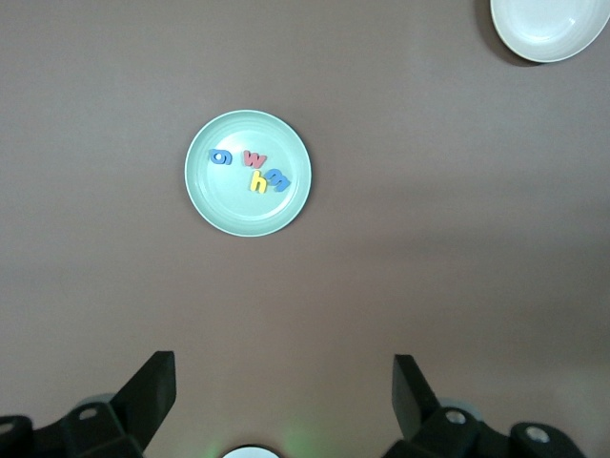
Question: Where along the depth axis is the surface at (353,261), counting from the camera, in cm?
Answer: Roughly 65.5 cm from the viewpoint.

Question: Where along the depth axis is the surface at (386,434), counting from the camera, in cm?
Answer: It's 73.5 cm away.

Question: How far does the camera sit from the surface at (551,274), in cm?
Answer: It's roughly 68.7 cm from the lens.

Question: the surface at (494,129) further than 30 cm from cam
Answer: Yes.

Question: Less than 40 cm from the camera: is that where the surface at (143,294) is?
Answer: No.

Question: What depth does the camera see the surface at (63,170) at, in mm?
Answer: Close to 590 mm.

